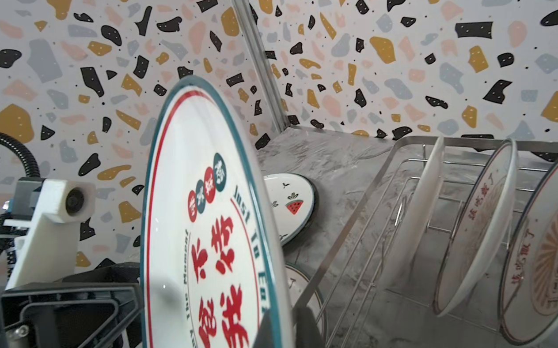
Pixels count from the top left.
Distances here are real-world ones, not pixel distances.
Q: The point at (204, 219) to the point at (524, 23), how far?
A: 51.3 centimetres
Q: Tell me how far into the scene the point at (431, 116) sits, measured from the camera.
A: 58.2 centimetres
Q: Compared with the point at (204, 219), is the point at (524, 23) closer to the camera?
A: no
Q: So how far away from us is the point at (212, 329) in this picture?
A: 15.5 centimetres
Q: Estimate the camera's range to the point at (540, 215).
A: 31.8 centimetres
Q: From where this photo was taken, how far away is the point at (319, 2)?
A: 61.4 centimetres
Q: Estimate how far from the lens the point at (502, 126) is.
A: 50.0 centimetres
